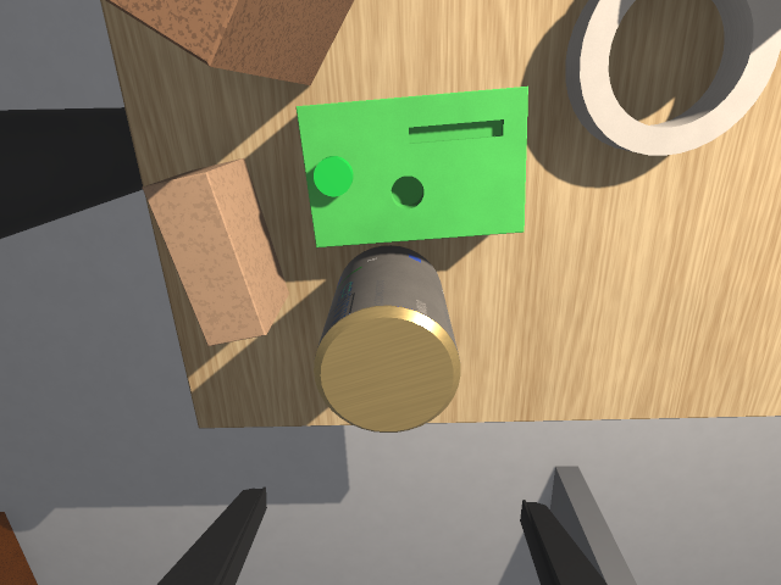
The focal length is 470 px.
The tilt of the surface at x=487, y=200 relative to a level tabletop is 0°.
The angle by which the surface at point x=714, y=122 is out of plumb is 90°.
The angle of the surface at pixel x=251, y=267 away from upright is 0°.
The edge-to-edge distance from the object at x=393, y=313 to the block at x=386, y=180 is 1.1 centimetres.
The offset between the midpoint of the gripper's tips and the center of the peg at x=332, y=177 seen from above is 6.5 centimetres.
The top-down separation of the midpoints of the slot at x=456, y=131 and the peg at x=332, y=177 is 7.2 centimetres.
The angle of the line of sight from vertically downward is 22°.
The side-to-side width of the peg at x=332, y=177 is 2.1 centimetres.
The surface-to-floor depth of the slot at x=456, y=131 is 0.5 centimetres.
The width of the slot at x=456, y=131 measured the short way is 0.9 centimetres.
